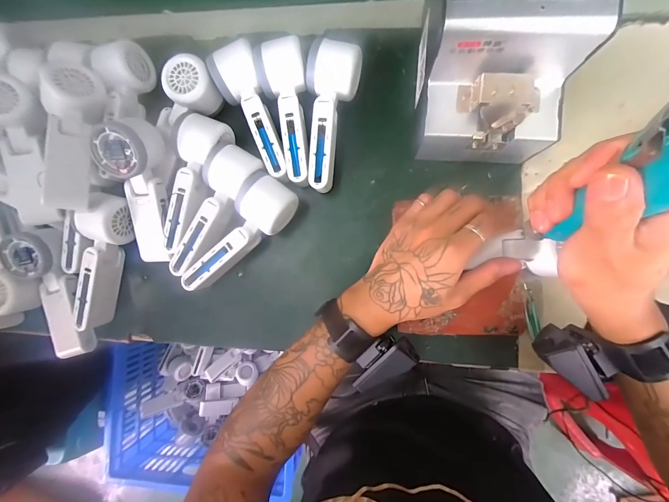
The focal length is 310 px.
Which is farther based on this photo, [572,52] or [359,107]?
[359,107]

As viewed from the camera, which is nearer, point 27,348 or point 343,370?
point 343,370

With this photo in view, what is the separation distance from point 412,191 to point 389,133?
78mm

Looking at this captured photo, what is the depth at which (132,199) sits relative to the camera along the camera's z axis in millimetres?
369

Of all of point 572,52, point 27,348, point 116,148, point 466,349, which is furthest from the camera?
point 27,348

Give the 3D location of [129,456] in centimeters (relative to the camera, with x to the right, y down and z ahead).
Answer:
(-50.3, 50.3, 76.3)

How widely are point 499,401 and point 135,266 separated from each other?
562 mm

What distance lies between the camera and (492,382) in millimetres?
490

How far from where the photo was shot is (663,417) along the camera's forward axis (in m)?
0.240

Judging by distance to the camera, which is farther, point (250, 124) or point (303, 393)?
point (250, 124)

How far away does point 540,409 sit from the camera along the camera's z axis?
0.496m

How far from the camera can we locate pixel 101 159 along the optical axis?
1.088 feet

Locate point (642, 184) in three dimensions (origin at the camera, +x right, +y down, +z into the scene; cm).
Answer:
(15.3, -3.3, 15.5)

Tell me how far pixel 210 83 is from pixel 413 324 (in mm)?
357

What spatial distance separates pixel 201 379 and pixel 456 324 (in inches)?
30.28

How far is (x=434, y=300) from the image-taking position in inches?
11.04

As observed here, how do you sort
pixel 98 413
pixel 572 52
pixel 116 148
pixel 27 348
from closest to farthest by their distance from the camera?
pixel 572 52
pixel 116 148
pixel 27 348
pixel 98 413

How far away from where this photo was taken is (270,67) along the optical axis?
34.8 centimetres

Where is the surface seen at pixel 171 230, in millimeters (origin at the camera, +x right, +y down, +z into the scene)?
(-194, -24, 368)

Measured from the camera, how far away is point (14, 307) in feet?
1.242

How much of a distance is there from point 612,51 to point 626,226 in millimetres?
428

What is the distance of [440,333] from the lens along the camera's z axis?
32.9 centimetres
